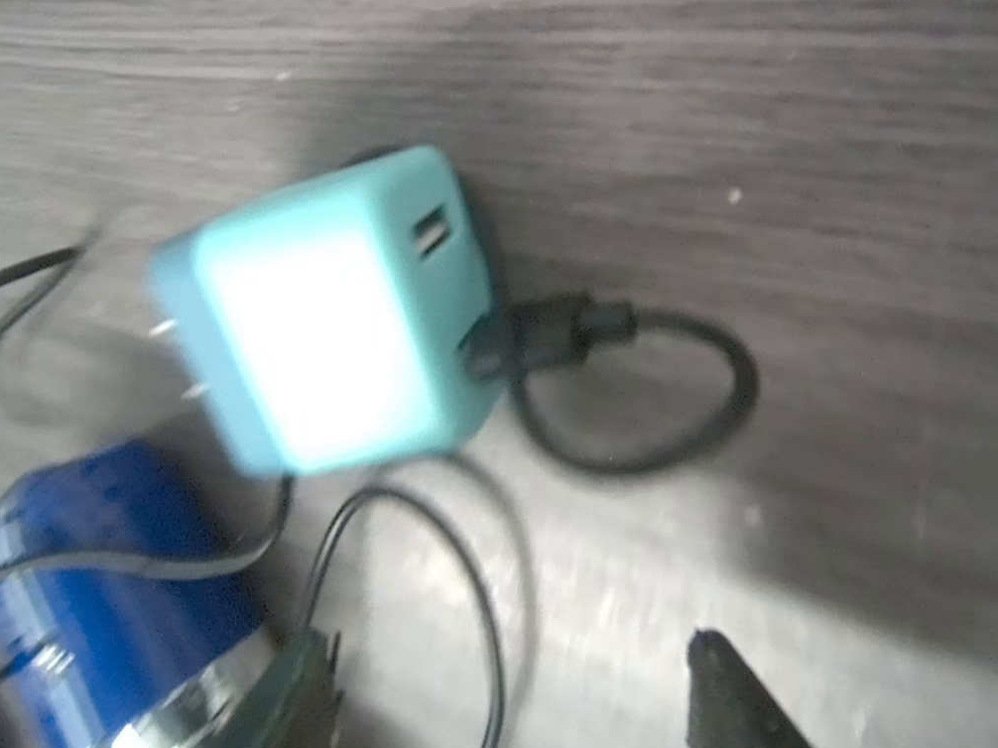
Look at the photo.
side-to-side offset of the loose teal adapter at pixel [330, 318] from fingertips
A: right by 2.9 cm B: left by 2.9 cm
B
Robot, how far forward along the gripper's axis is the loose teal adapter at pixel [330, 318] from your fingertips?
2.0 cm
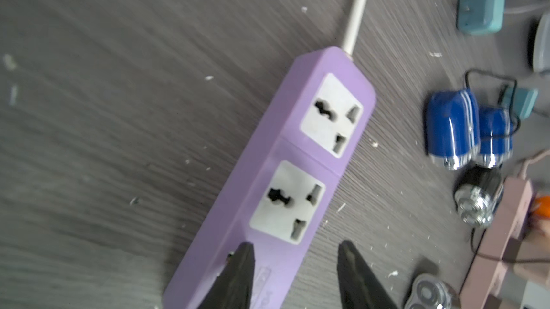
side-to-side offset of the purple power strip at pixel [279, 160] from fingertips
Left by 0.6 cm
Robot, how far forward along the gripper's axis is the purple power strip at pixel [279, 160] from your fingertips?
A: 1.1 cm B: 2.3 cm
B
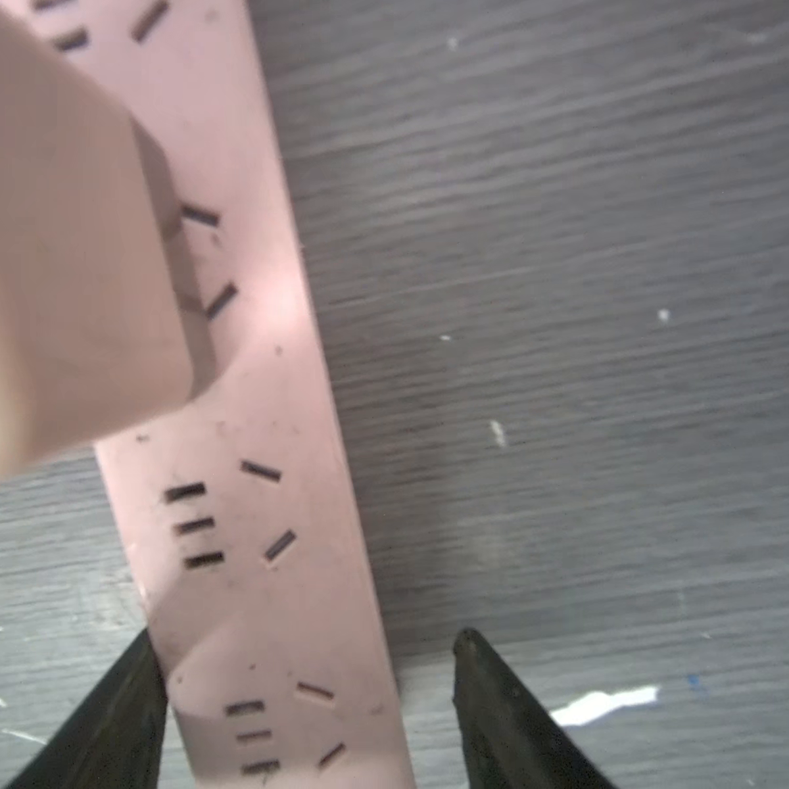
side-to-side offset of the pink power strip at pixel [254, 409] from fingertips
Left by 1.4 cm
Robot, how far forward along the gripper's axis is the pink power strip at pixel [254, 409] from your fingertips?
0.6 cm
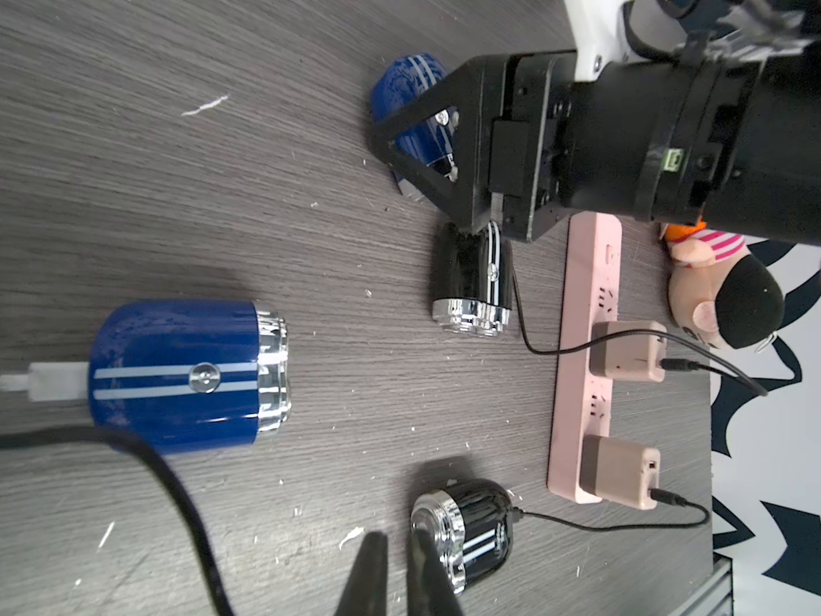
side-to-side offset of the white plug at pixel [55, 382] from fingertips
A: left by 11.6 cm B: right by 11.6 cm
A
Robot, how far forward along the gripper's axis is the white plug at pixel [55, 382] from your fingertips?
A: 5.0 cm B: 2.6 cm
A
